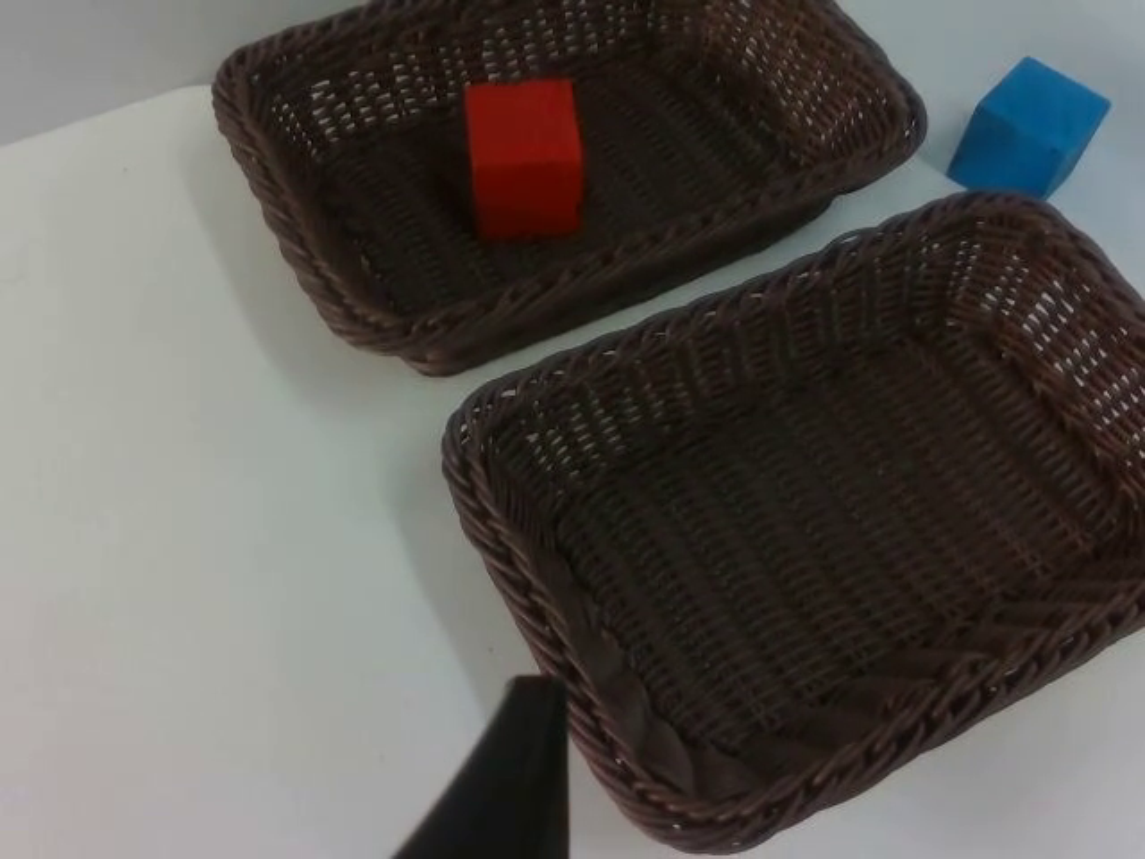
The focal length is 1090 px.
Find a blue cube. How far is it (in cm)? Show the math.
Pixel: (1031, 129)
Edges: (977, 108), (1074, 166)
Span in pixels = √((1074 - 977)² + (166 - 108)²) = 113 px
Physical span ≈ 5.7 cm
Distance = focal length × physical span / span in pixels = 1090 × 5.7 / 113 = 55.0 cm
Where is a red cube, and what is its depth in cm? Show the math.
Pixel: (526, 153)
Edges: (520, 83), (531, 237)
Span in pixels = √((531 - 520)² + (237 - 83)²) = 154 px
Physical span ≈ 6.8 cm
Distance = focal length × physical span / span in pixels = 1090 × 6.8 / 154 = 48.1 cm
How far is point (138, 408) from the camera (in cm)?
49.2
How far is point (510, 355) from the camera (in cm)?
50.9
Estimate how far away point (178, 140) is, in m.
0.57
